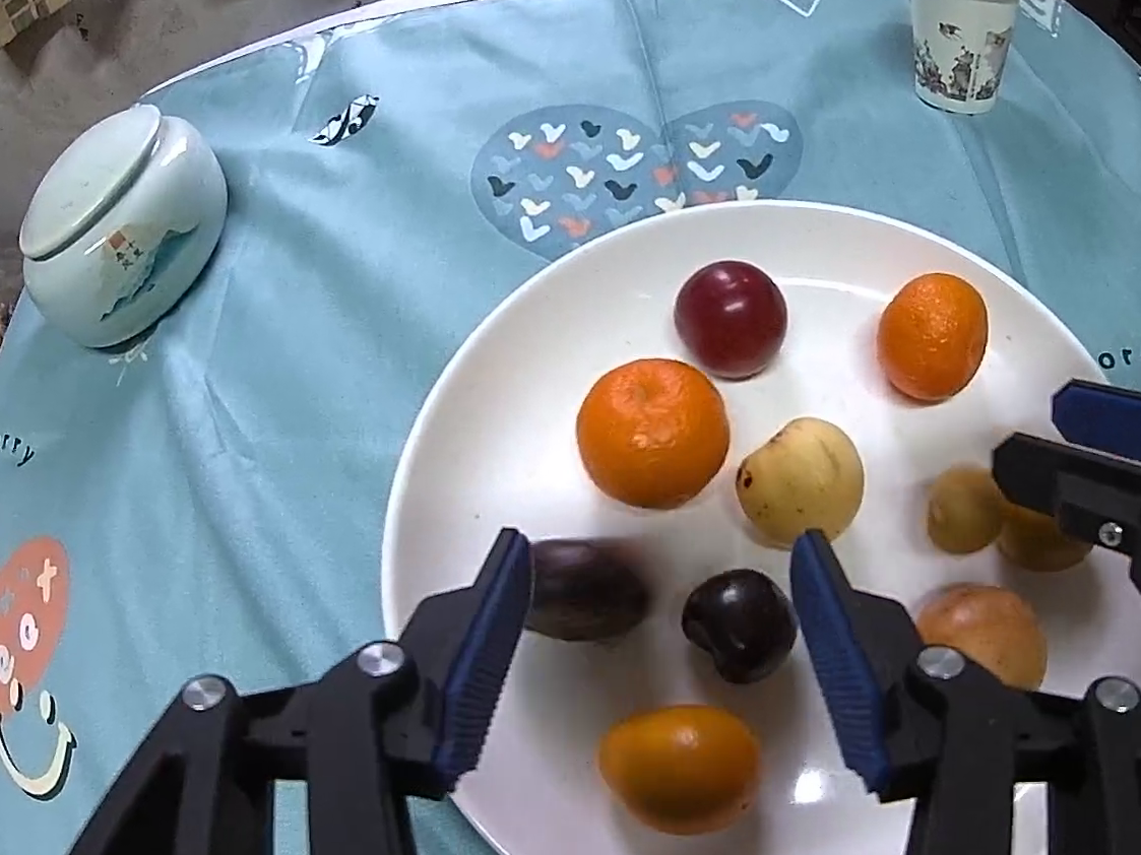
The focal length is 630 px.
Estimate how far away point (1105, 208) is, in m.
0.28
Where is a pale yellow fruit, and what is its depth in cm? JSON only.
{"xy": [801, 480], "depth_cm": 17.1}
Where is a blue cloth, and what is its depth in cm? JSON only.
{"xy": [251, 345], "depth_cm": 24.0}
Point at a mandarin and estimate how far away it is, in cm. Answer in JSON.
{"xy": [652, 431], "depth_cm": 17.5}
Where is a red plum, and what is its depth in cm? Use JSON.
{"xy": [730, 318], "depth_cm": 20.1}
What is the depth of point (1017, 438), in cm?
12.8
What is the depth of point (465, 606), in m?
0.09
